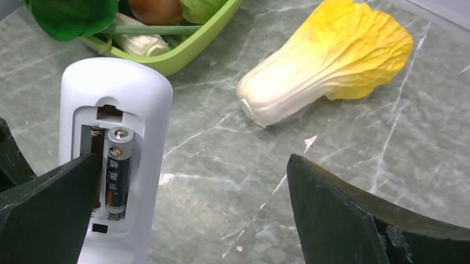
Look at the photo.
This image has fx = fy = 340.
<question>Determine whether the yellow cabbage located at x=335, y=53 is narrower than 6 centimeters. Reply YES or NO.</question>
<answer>NO</answer>
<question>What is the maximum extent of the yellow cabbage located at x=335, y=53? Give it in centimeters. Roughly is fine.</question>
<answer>19 centimeters</answer>
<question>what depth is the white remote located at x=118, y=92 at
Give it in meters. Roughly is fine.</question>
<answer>0.13 meters</answer>
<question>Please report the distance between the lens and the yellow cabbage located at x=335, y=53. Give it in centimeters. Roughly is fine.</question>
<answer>40 centimeters</answer>
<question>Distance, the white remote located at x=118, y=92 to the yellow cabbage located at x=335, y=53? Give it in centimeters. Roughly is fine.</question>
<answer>34 centimeters</answer>
